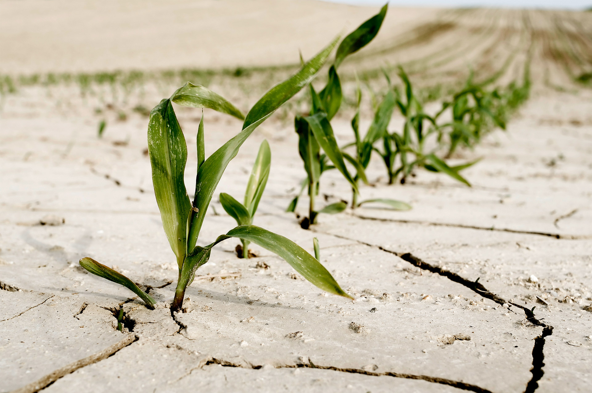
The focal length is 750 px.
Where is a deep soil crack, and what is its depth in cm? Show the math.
Position in the image: (363, 371)
Edges: (209, 360), (488, 390)
Apparent size = sqrt((488 - 209)**2 + (390 - 360)**2) = 281 px
True size ~ 19.3 cm
Distance from the camera = focal length * true size / apparent size = 750 * 19.3 / 281 = 51.5 cm
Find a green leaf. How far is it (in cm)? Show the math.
Position in the image: (235, 143)
Edges: (187, 244), (336, 38)
Apparent size = sqrt((336 - 187)**2 + (244 - 38)**2) = 254 px
True size ~ 18.8 cm
Distance from the camera = focal length * true size / apparent size = 750 * 18.8 / 254 = 55.5 cm
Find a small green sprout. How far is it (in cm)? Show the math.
Position in the image: (207, 181)
Edges: (174, 311), (335, 39)
Apparent size = sqrt((335 - 174)**2 + (311 - 39)**2) = 316 px
True size ~ 23.7 cm
Distance from the camera = focal length * true size / apparent size = 750 * 23.7 / 316 = 56.2 cm
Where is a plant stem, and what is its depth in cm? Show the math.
Position in the image: (311, 203)
Edges: (311, 181), (311, 224)
Apparent size = 224 - 181 = 43 px
True size ~ 4.8 cm
Distance from the camera = focal length * true size / apparent size = 750 * 4.8 / 43 = 83.7 cm
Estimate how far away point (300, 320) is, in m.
0.595
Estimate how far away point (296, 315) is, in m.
0.602
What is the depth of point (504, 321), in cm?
59.9
